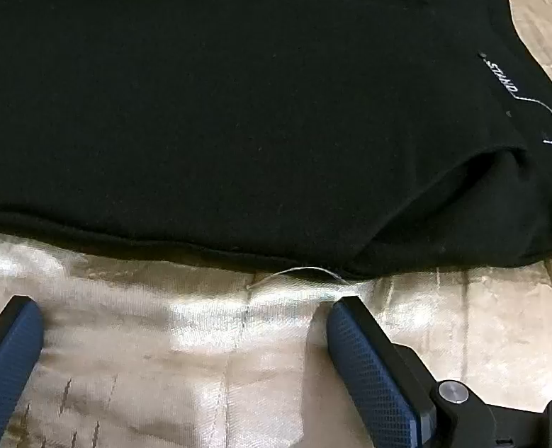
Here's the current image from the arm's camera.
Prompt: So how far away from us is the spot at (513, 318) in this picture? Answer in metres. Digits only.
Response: 0.127

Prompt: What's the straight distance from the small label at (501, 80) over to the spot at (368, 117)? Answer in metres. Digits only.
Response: 0.106

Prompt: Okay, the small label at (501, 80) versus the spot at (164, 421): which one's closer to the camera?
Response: spot at (164, 421)

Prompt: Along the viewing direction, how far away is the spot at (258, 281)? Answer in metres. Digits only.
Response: 0.124

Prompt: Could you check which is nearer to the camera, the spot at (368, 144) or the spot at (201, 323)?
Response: spot at (201, 323)

